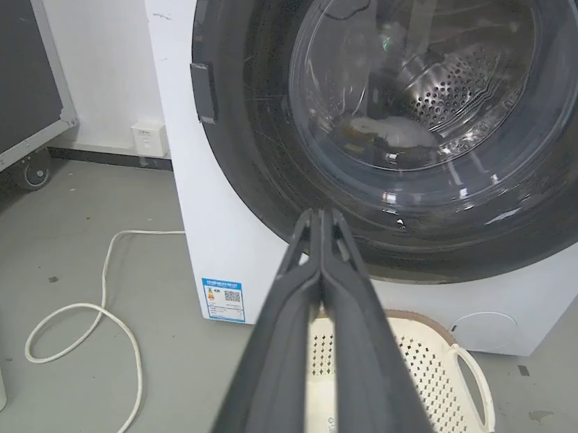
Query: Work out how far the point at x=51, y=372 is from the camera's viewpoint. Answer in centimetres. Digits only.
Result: 62.7
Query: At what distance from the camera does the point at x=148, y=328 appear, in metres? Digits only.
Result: 0.690
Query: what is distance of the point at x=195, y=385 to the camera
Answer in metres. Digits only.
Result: 0.599
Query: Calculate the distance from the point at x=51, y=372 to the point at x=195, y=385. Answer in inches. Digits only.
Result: 10.0
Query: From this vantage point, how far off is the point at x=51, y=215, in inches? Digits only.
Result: 38.9
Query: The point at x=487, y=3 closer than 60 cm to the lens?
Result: Yes
